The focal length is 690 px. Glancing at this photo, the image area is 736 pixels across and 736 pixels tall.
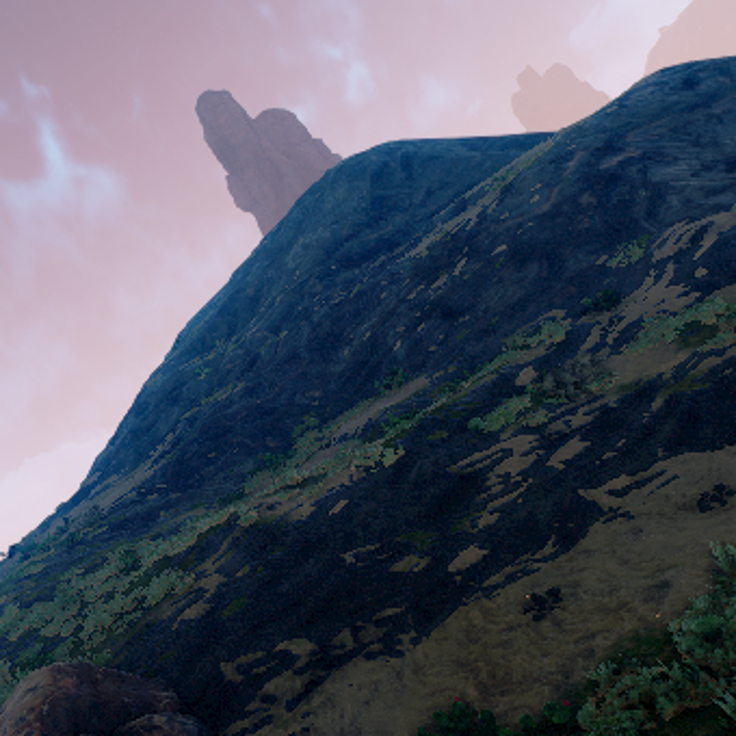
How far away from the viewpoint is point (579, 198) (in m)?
24.3

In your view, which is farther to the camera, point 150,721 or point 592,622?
point 150,721

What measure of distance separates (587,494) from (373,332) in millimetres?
16099

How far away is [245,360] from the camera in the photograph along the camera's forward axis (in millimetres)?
33895

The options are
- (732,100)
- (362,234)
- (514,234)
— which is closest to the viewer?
(514,234)

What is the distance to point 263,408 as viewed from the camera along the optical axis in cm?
2823

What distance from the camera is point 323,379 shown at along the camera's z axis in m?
27.6

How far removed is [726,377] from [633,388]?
5.52ft

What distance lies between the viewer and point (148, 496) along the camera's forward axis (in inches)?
1002

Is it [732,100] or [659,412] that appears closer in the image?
[659,412]

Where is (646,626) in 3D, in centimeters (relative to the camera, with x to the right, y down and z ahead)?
(297, 286, 778)

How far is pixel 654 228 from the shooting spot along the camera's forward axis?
21.3 meters

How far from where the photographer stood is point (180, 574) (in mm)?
14250

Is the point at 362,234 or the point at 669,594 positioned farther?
the point at 362,234

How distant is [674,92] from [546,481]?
21.7 m

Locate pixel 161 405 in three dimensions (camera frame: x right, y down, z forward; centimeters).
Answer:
(-1153, 216, 3698)

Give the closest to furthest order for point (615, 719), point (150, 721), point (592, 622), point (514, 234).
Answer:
point (615, 719) → point (592, 622) → point (150, 721) → point (514, 234)

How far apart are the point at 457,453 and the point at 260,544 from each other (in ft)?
15.2

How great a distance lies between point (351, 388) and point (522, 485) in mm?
13174

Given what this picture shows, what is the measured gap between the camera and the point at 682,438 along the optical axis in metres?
12.2

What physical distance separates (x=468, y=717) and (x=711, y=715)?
8.34 feet

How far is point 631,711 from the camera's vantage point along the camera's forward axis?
6100 millimetres

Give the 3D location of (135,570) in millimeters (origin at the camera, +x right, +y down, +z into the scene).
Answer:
(-6306, 5476, 17481)
